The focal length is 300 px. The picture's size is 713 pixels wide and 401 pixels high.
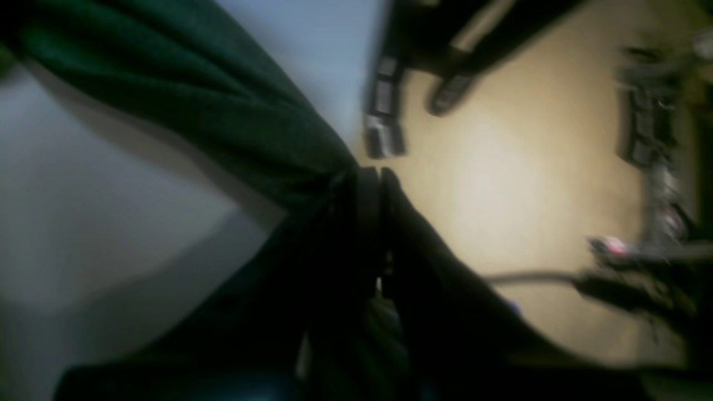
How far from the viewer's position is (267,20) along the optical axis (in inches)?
4.77

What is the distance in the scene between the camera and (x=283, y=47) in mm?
123
